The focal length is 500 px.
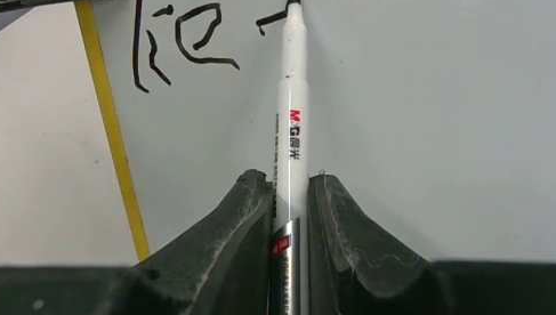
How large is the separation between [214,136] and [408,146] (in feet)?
0.242

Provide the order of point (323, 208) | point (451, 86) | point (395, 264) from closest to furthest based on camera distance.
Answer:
point (395, 264)
point (323, 208)
point (451, 86)

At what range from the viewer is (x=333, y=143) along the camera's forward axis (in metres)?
0.182

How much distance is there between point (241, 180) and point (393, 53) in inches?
2.80

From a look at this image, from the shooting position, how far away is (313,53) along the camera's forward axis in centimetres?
16.9

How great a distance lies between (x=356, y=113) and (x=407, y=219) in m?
0.048

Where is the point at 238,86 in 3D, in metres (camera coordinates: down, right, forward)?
(-0.026, -0.014, 0.181)

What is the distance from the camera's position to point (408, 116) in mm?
172

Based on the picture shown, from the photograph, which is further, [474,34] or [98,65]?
[98,65]

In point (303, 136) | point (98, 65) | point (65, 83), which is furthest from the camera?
point (65, 83)

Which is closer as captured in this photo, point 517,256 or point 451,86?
point 451,86

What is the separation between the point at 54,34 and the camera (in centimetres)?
47.8

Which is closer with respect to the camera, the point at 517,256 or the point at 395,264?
the point at 395,264

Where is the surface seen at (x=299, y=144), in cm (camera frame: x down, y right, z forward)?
(-0.4, 0.6, 13.8)

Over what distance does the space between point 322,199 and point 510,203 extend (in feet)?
0.327

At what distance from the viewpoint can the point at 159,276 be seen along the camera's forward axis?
0.073 m

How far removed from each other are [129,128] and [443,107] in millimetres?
121

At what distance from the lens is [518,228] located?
0.606 feet

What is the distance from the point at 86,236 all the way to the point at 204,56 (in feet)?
0.825

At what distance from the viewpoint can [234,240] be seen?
91mm

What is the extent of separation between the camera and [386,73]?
0.167 metres

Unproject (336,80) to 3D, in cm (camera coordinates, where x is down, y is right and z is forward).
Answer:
(-2.7, 2.1, 17.2)

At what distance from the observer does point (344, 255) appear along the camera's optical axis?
0.083 metres
